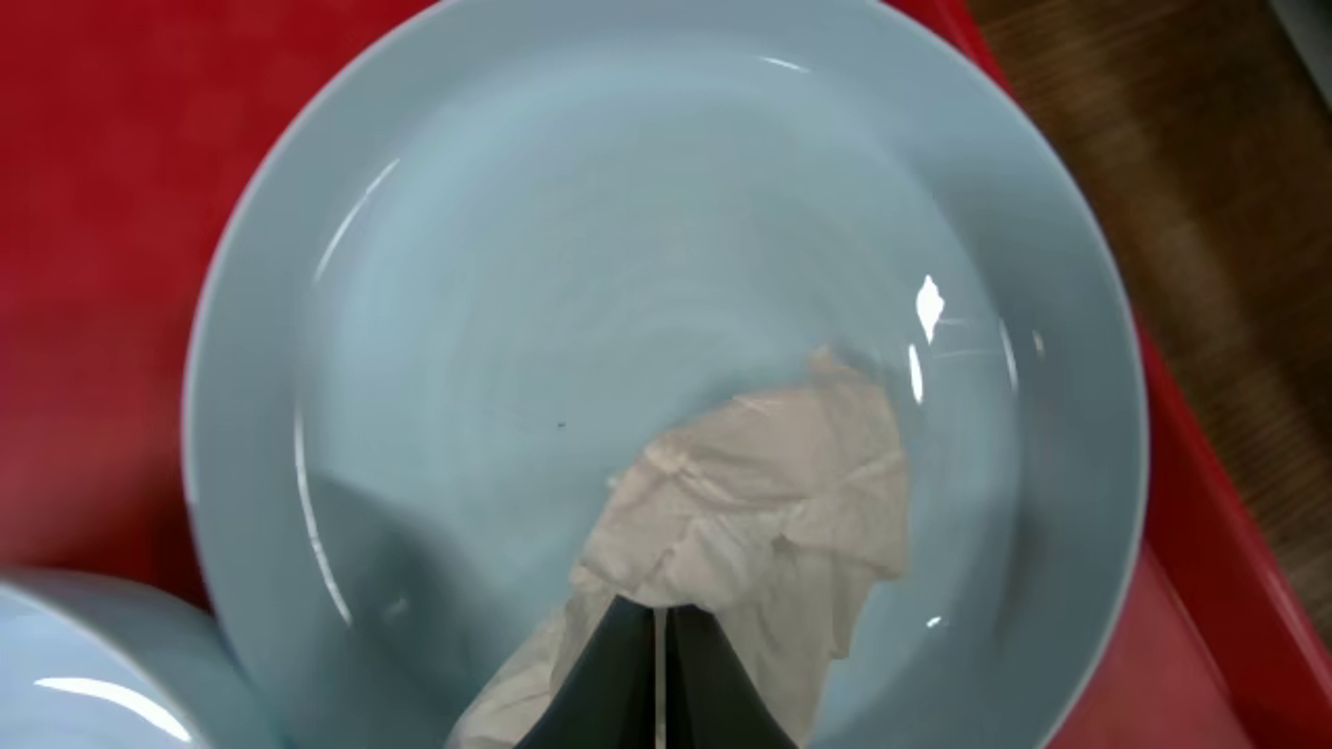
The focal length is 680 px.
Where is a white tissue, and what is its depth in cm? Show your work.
Pixel: (752, 523)
Edges: (597, 521), (825, 671)
Apparent span = √((825 − 597)² + (671 − 521)²) = 273 px
Actual span ≈ 5.7 cm
Depth = focal length × actual span / apparent span = 680 × 5.7 / 273 = 14.2 cm
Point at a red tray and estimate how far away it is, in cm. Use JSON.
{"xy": [159, 86], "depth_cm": 13.9}
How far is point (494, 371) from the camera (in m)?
0.137
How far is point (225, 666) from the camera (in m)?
0.105
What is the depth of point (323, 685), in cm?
11.6
